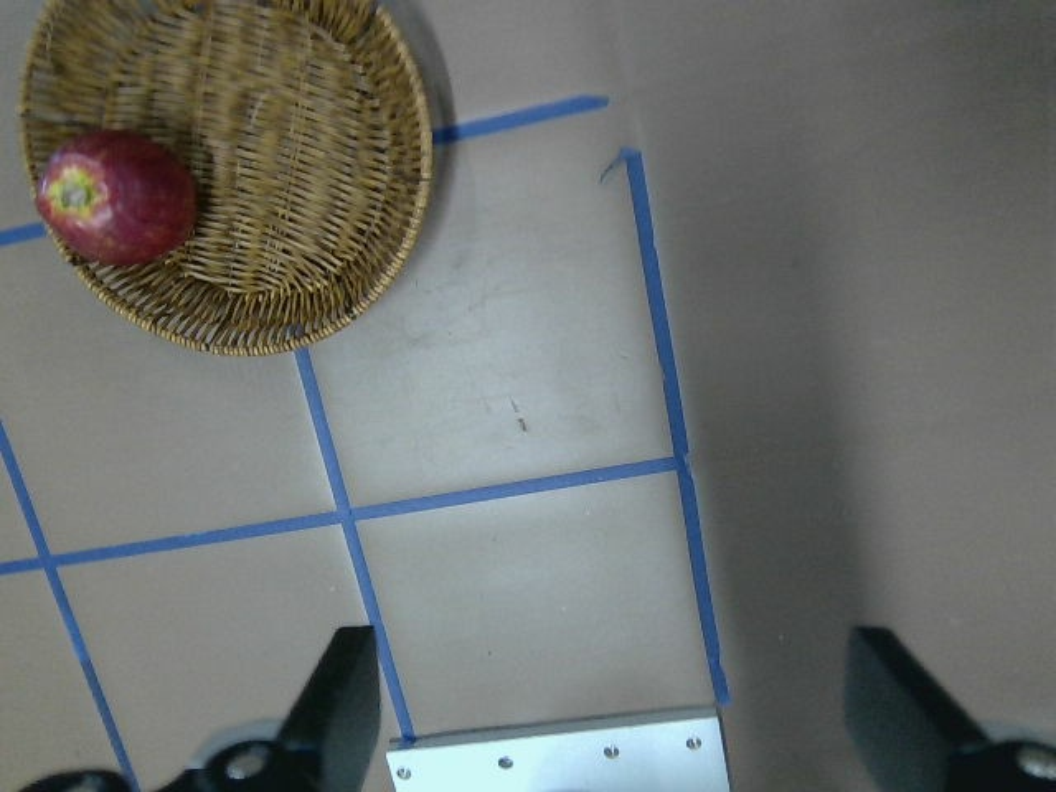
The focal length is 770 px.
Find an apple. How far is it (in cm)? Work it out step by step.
Position in the image: (116, 193)
Edges: (70, 246), (168, 148)
Size in pixels = sqrt((168 - 70)^2 + (246 - 148)^2) = 139 px
True size ≈ 7.8 cm
Depth = focal length * true size / size in pixels = 770 * 7.8 / 139 = 43.2 cm
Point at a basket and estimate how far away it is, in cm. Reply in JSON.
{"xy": [287, 103], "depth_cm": 46.5}
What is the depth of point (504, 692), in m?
0.562
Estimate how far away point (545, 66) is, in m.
0.452
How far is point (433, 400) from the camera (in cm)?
51.1
